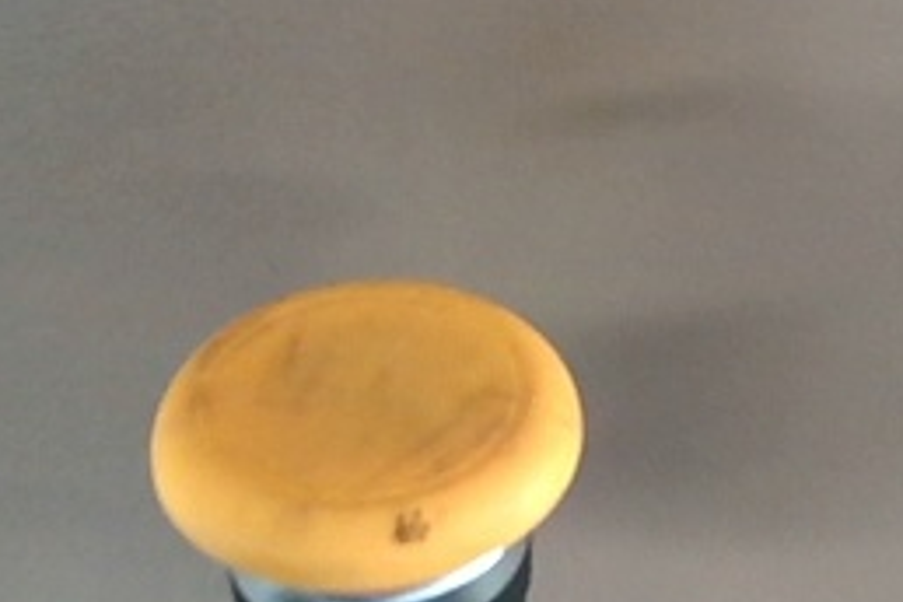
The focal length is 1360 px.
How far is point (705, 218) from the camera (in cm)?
17.9
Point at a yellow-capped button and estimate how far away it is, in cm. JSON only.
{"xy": [362, 435], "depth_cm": 12.1}
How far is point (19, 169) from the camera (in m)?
0.184
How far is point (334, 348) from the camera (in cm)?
12.9
